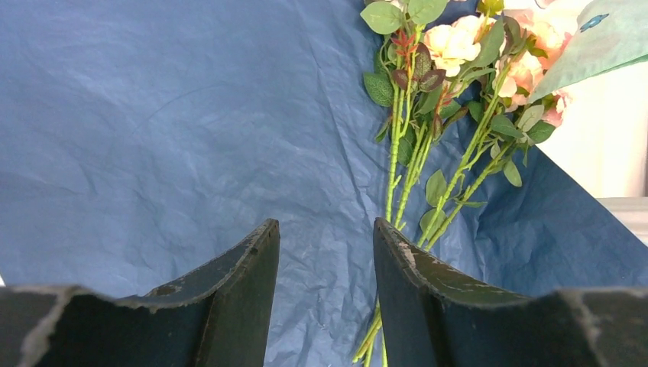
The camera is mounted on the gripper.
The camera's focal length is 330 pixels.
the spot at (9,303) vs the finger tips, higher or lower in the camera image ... Lower.
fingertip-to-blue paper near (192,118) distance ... 0.18 m.
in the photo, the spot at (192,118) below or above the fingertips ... Above.
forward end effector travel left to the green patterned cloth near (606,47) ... 0.22 m.
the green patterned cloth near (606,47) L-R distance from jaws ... 0.27 m to the right.
